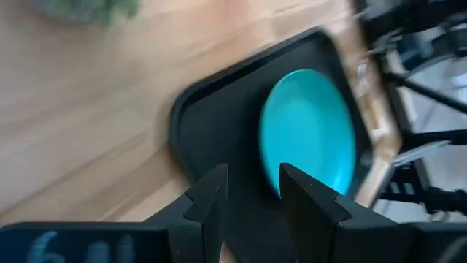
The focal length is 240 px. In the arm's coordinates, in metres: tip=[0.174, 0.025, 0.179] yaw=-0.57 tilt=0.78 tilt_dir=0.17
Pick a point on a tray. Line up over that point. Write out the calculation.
Tray: pixel (216, 109)
Spot straight below the gripper: (142, 171)
Error right in the picture ≈ 0.096 m
Error up in the picture ≈ 0.085 m
Picture right, in the arm's axes = (cos(yaw), sin(yaw)) = (cos(-0.57), sin(-0.57)) = (0.842, -0.540)
Picture up, in the arm's axes = (-sin(yaw), cos(yaw)) = (0.540, 0.842)
Move = error right · picture right + error up · picture up = 0.096 · (0.842, -0.540) + 0.085 · (0.540, 0.842) = (0.127, 0.020) m
Target = tip + move = (0.174, 0.025) + (0.127, 0.020) = (0.301, 0.045) m
Distance to move = √(0.127² + 0.020²) = 0.129 m
Lined up before moving (within 0.02 m)? 0.129 ≥ 0.02, so no
